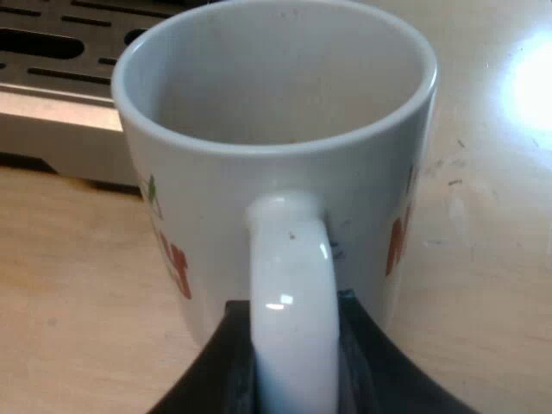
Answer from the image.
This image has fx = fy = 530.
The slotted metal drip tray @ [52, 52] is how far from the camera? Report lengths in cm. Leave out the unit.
30.3
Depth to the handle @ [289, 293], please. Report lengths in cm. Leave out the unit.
9.5
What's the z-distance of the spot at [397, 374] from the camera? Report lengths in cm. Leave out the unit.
7.7
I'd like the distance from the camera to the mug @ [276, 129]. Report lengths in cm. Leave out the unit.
18.9
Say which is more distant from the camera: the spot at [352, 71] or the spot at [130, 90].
spot at [352, 71]
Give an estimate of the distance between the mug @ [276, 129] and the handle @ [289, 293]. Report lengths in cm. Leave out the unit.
10.4
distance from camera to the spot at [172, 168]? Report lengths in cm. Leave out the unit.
12.0
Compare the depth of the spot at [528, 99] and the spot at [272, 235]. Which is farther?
spot at [528, 99]
